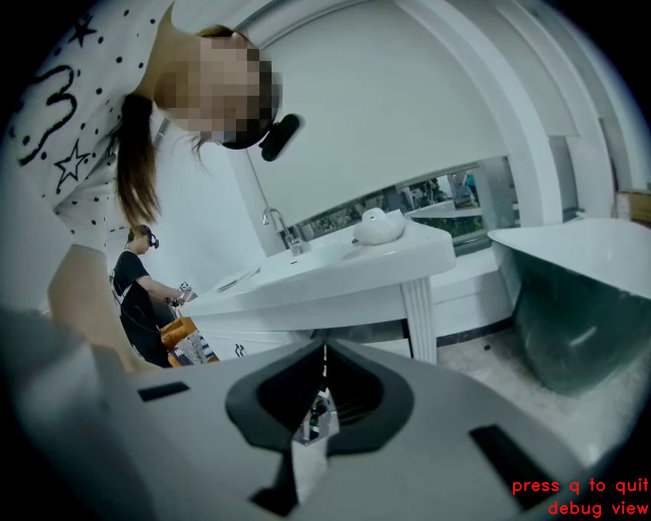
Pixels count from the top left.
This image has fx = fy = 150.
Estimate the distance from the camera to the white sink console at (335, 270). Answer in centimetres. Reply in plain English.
22.5cm.
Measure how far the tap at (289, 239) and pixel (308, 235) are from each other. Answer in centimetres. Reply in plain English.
Best guess: 68.7cm.
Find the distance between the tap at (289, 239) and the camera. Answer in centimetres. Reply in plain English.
Close to 72.4cm.
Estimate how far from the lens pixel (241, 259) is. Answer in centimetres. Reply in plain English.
97.1cm, roughly.
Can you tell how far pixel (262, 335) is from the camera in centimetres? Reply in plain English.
The depth is 40.9cm.
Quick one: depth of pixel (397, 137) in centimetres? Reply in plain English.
Approximately 62.1cm.
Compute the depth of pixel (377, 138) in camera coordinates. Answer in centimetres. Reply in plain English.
Roughly 65.2cm.
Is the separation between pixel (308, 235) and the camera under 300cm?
Yes
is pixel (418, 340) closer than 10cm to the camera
No
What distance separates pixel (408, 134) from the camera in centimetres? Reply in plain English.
Close to 59.7cm.
